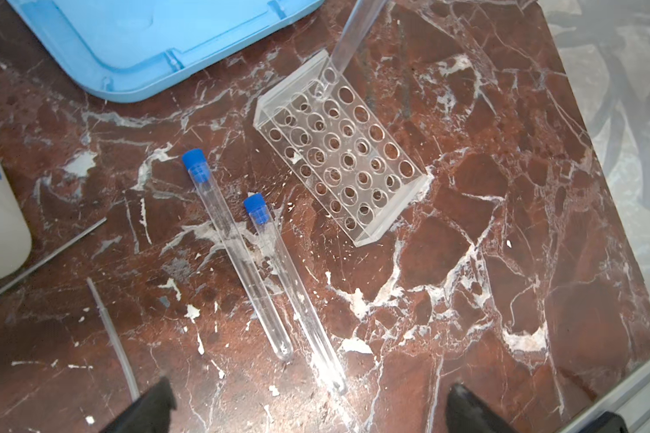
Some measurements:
teleop check: sideways distance from claw to the blue lid at pixel <131, 33>? -> Roughly 13.1 centimeters left for the blue lid at pixel <131, 33>.
The blue-capped test tube at pixel <194, 159> closer than 9 centimeters to the fingertips? -> no
From the camera's perspective on the wrist, up or down to point at the blue lid at pixel <131, 33>? -> Shift up, then it points at the blue lid at pixel <131, 33>.
fingertips to the blue lid at pixel <131, 33>, forward component along the gripper's axis only? -> About 20.5 centimeters along the axis.
